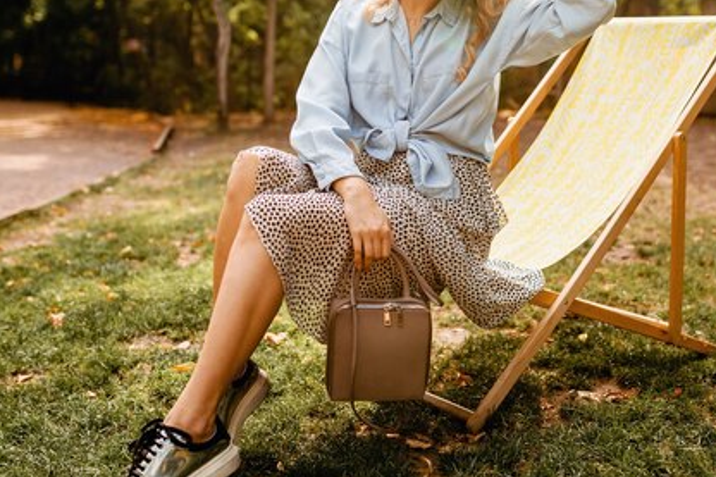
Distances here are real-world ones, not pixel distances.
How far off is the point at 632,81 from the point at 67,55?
14238 millimetres

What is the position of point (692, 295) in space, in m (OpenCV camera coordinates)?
(1.47, 0.25, 4.09)

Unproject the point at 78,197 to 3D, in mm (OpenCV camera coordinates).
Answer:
(-2058, -309, 7165)

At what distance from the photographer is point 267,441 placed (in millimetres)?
2772

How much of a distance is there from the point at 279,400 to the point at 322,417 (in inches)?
7.2

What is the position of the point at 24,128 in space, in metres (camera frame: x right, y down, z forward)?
(-4.29, -1.43, 12.55)

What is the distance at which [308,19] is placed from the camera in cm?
1494

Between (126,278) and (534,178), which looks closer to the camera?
(534,178)

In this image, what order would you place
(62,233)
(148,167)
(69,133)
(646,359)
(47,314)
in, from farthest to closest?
(69,133), (148,167), (62,233), (47,314), (646,359)

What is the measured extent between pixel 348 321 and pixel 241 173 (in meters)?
0.52

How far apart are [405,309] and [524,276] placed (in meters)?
0.66

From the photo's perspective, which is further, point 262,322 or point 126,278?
point 126,278

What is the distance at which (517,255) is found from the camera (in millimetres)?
3186

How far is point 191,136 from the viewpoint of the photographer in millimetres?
11822

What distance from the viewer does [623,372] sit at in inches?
127

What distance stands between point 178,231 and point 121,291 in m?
1.38

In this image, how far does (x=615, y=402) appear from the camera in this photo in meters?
3.02

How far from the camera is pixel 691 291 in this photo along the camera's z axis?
4141 mm

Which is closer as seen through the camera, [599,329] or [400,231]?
[400,231]

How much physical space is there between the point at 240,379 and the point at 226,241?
39 cm

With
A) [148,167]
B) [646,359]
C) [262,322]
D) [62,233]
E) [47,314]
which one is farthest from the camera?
[148,167]

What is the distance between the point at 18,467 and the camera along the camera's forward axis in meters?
2.65

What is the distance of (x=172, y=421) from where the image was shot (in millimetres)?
2449
